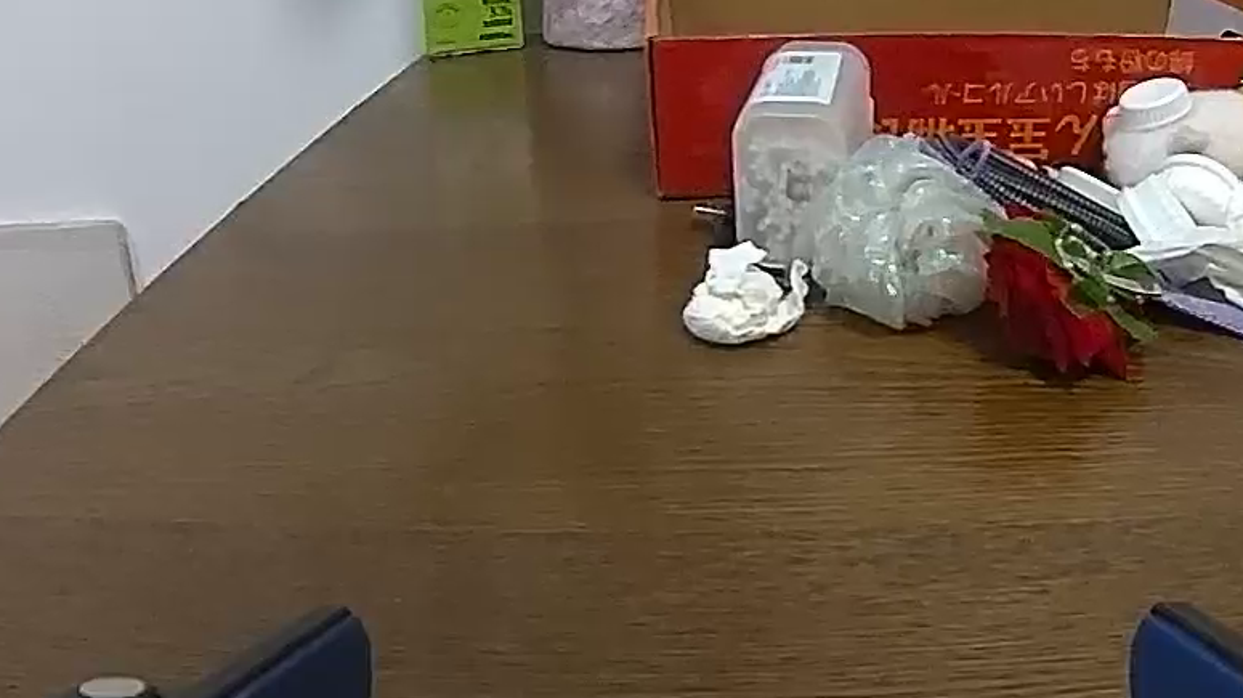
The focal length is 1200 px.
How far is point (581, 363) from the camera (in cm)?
37.6
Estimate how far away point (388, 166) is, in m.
0.58
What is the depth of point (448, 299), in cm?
42.6
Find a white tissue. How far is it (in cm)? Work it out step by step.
Position in the image: (741, 307)
Edge pixels: (701, 281), (798, 319)
Apparent size = √((798 - 701)² + (319 - 281)²) = 104 px
True size ≈ 3.4 cm
Distance = focal length × true size / apparent size = 1200 × 3.4 / 104 = 39.2 cm
